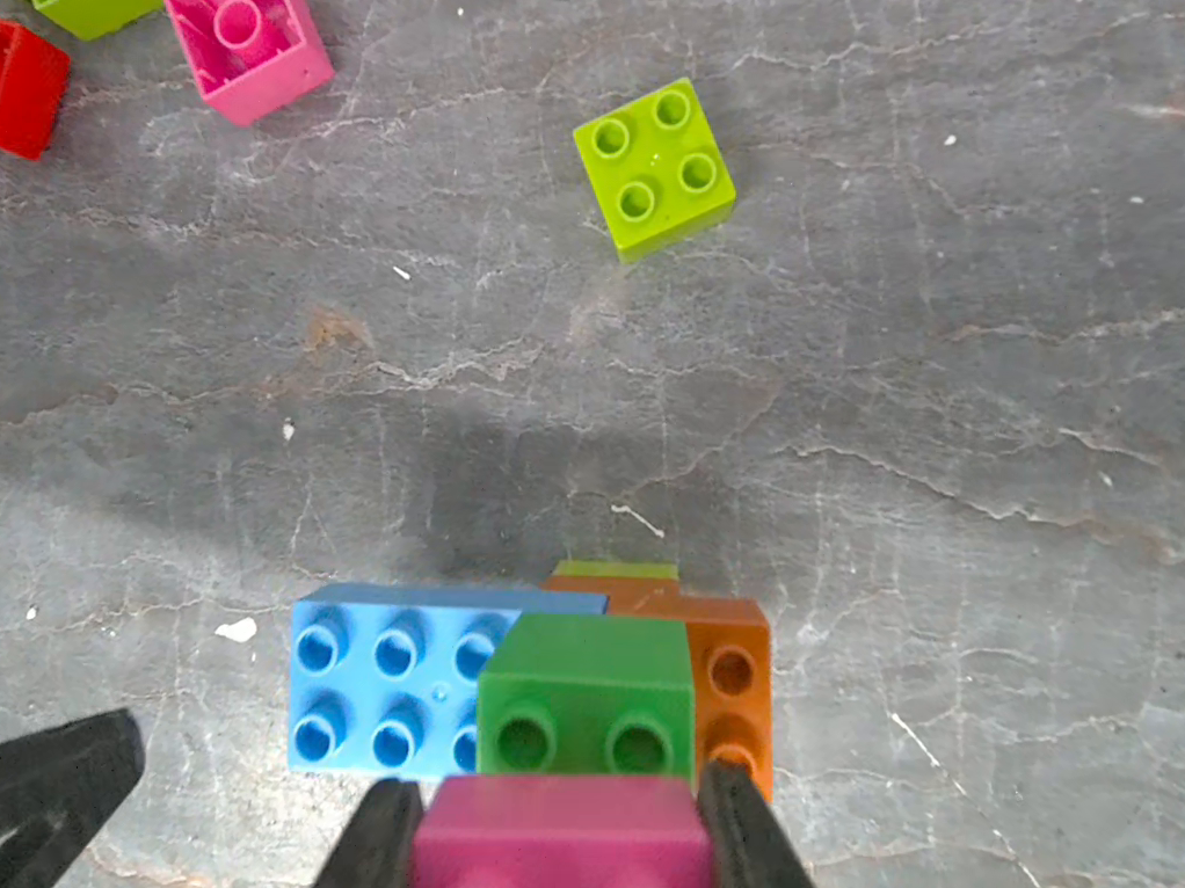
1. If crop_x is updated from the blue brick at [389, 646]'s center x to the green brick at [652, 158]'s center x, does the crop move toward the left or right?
right
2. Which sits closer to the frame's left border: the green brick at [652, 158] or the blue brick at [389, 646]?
the blue brick
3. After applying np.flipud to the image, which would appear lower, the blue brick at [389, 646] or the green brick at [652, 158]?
the green brick
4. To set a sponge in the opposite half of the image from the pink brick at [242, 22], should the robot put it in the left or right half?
right
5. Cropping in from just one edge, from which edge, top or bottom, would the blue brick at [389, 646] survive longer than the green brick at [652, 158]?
top
